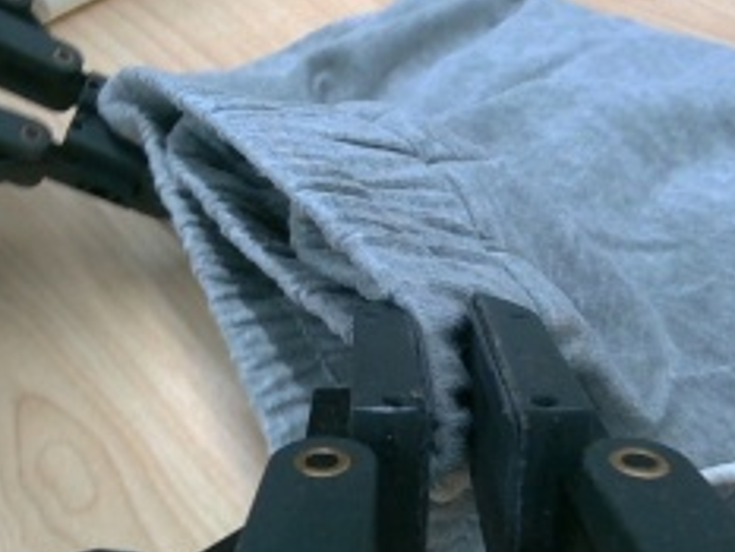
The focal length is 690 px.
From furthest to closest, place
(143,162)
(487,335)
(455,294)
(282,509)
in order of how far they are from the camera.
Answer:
(143,162) → (455,294) → (487,335) → (282,509)

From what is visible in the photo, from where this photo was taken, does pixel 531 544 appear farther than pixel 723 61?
No

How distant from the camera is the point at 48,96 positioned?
20.1 cm

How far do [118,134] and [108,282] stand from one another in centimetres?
5.3

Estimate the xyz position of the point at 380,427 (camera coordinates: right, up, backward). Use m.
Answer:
(0.001, -0.017, -0.077)

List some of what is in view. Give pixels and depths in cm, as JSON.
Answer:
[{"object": "garment", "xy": [698, 187], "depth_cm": 19.0}, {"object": "waistband", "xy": [411, 266], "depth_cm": 11.9}]

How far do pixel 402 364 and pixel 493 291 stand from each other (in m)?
0.047

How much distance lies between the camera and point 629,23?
239 mm

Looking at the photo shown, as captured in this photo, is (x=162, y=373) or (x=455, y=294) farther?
(x=162, y=373)

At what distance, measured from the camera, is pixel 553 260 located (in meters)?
0.163

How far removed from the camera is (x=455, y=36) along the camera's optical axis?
0.251 m

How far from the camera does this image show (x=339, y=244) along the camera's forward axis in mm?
119

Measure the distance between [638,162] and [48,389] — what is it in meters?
0.184

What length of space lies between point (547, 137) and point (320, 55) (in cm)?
9.4

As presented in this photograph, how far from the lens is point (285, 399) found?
0.470ft

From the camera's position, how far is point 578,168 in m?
0.194

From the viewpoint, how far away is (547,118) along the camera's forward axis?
21.1 cm

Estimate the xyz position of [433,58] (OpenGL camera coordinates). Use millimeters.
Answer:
(24, 78, -249)
